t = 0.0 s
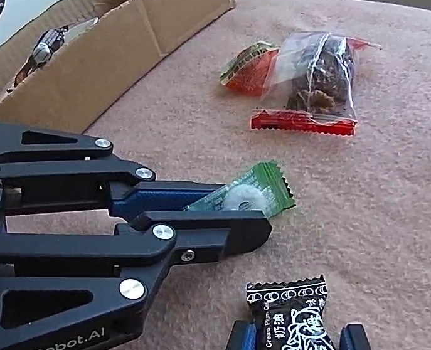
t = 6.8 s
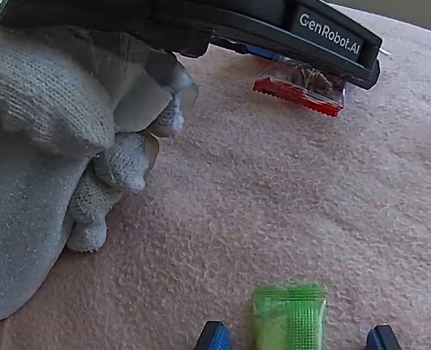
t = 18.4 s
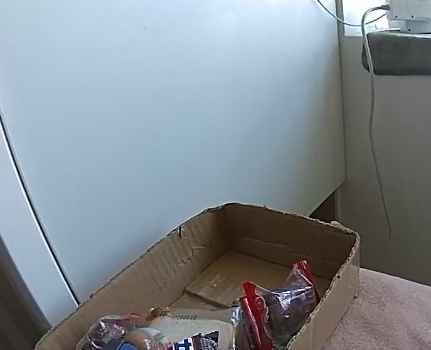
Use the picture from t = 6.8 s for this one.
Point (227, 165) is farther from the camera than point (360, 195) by 2.6 centimeters.
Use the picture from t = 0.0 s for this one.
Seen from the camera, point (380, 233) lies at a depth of 13.8 centimeters.
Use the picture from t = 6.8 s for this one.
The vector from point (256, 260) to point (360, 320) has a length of 4.4 centimeters.
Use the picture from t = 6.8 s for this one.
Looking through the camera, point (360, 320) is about 11.6 centimeters away.
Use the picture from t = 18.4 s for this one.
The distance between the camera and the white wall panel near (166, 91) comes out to 41.8 centimeters.
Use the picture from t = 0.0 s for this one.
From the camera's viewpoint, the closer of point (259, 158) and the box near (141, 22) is point (259, 158).
